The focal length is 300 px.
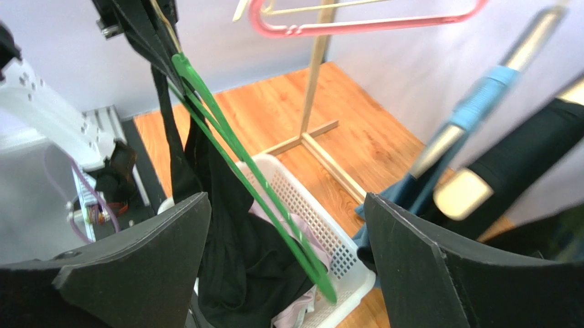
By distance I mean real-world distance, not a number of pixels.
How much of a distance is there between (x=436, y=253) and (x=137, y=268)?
0.256 feet

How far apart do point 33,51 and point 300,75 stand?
716mm

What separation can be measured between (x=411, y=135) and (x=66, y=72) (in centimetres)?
94.5

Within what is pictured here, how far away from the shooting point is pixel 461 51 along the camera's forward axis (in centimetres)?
68.8

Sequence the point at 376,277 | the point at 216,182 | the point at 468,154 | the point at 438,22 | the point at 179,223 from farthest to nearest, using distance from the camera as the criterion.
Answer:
the point at 468,154 > the point at 376,277 > the point at 438,22 > the point at 216,182 > the point at 179,223

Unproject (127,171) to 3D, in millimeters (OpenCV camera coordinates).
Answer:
(-313, 16, 568)

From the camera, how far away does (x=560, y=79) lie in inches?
21.95

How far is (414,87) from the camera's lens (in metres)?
0.84

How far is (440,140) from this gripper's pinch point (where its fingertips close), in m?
0.15

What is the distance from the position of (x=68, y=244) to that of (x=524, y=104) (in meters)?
0.99

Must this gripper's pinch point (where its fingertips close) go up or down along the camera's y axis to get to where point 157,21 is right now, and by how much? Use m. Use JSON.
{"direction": "up", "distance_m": 0.148}

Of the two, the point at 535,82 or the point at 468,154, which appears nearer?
the point at 535,82

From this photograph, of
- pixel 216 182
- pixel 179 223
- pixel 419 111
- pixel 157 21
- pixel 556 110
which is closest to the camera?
pixel 179 223

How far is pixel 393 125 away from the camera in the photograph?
0.91 meters

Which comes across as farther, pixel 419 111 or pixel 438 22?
pixel 419 111

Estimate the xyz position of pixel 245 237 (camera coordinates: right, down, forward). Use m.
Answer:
(-0.068, 0.119, 0.468)

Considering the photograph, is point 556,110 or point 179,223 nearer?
point 179,223

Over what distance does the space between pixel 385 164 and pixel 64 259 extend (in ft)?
2.66

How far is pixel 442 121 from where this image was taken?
2.619 feet

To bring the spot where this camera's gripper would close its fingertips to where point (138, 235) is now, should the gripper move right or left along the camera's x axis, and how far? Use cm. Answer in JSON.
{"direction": "left", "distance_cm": 4.4}

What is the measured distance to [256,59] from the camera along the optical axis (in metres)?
0.97

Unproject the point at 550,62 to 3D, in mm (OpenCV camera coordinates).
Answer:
(503, -194, 560)

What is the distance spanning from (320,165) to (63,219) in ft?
1.95

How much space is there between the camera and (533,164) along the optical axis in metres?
0.23

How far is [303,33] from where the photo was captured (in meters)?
0.44

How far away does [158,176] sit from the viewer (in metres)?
0.71

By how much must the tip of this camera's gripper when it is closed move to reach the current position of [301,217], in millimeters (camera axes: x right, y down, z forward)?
(29, 97, 472)
